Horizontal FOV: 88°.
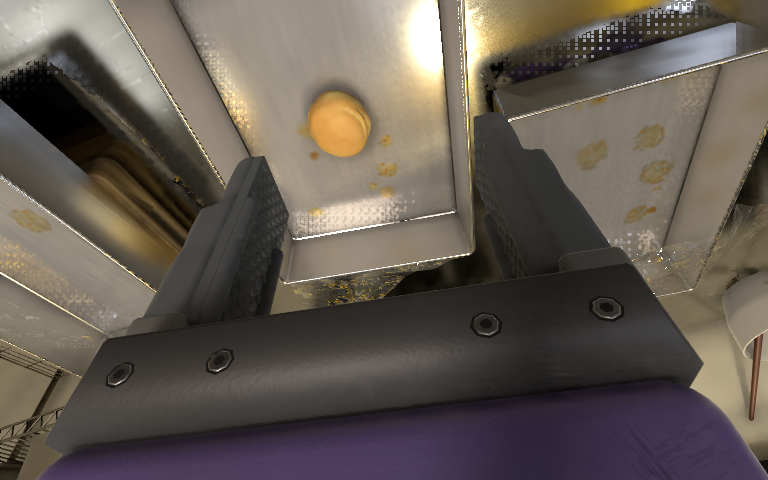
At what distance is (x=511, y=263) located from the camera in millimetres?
113

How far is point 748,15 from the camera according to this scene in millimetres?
271

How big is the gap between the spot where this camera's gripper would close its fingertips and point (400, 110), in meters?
0.172

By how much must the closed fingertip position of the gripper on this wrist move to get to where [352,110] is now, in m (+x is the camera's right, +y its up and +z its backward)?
(-0.018, 0.063, -0.126)

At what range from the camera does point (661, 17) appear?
0.883ft

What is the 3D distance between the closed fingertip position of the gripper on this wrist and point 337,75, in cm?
16.4

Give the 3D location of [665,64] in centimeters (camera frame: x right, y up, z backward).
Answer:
(18.0, 11.2, -25.7)

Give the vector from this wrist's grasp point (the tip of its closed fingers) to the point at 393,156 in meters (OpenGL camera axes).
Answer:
(0.012, 0.043, -0.184)

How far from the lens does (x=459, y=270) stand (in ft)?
1.472

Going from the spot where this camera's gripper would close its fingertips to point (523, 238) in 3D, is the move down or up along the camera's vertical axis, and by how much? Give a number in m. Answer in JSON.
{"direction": "down", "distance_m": 0.026}

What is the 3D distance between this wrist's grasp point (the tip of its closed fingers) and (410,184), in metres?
0.209

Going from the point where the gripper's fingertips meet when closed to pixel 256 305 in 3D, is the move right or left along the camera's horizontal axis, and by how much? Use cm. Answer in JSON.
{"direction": "left", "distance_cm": 3.4}

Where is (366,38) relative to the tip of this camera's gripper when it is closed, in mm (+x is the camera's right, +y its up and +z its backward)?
(-8, 108, -117)

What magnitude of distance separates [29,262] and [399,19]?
1.270 ft

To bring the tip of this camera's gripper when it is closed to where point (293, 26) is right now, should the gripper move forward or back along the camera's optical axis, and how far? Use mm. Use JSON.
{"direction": "forward", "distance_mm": 110}

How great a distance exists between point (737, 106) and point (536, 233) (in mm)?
313

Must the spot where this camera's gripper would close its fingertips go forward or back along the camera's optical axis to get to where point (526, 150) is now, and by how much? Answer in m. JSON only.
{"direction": "back", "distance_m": 0.037}

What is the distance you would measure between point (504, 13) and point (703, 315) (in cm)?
51.4

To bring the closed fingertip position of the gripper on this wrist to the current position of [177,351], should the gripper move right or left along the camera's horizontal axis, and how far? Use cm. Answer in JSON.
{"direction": "left", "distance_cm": 3.2}

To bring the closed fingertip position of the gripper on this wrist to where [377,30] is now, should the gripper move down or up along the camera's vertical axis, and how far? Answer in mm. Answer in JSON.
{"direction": "up", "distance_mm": 111}
